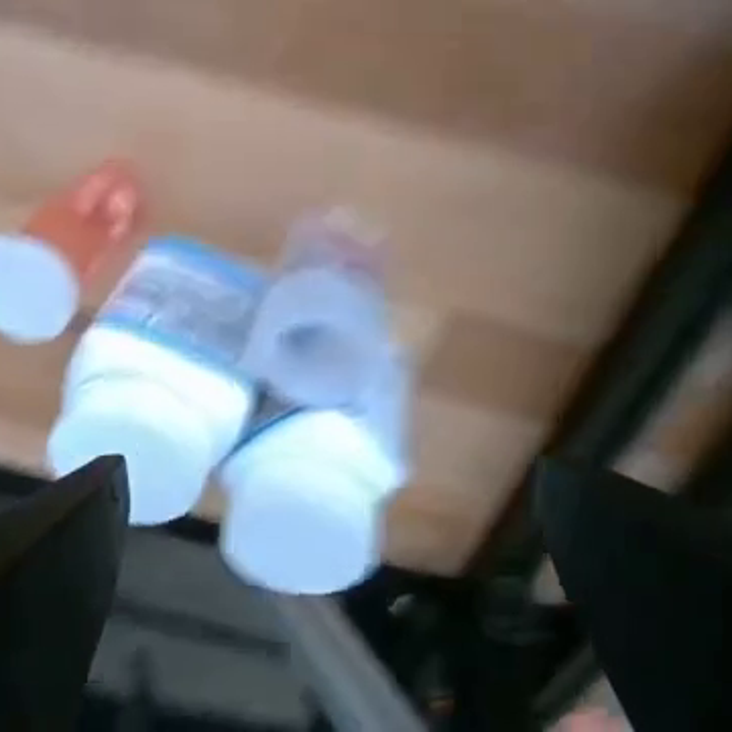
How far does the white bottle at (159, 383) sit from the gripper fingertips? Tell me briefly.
The distance separating the white bottle at (159, 383) from the fingertips is 73 mm.
